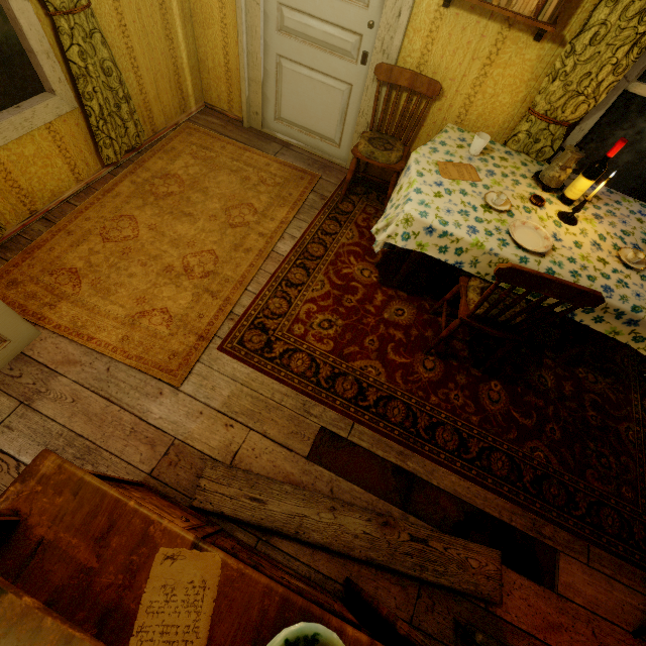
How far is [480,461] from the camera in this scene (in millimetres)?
2234

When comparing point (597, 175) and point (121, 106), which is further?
point (121, 106)

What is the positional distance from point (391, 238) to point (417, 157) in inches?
27.9

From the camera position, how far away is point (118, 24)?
2.58 meters

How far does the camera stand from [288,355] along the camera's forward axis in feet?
7.90

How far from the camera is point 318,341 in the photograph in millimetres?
2506

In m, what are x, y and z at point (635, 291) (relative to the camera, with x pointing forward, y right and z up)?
(2.05, 1.99, 0.20)

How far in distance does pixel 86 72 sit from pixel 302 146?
2.01 metres

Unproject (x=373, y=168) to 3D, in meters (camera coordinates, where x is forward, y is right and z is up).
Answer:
(3.53, 0.56, 1.69)

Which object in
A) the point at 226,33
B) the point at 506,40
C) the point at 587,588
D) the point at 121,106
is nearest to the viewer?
the point at 587,588

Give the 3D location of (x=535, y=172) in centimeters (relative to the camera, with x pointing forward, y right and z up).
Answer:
(252, 166, 118)

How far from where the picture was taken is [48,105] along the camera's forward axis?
2387 mm

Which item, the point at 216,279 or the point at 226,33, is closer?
the point at 216,279

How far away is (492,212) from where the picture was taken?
7.32 ft

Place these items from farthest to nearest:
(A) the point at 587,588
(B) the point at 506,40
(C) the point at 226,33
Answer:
(C) the point at 226,33
(B) the point at 506,40
(A) the point at 587,588

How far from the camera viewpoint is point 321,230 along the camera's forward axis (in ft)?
10.2

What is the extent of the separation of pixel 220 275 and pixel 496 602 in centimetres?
281

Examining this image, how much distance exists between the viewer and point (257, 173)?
11.1ft

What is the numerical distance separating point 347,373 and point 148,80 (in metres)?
3.28

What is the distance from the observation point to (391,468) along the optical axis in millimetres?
2152

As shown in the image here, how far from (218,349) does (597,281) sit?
8.38 feet

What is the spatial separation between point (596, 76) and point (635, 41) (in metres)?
0.22

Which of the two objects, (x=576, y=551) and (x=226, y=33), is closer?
(x=576, y=551)
